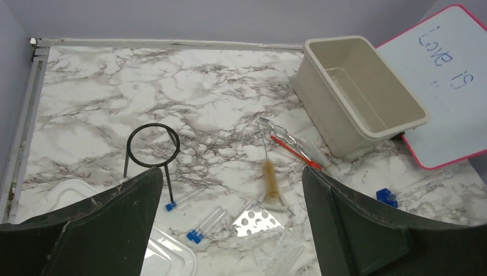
Would a 70 millimetres advance of the TCP along its approach vector fall short of the blue cap at 169,206?

yes

left or right for the blue cap at 169,206

The side of the gripper that the blue cap at 169,206 is on is the left.

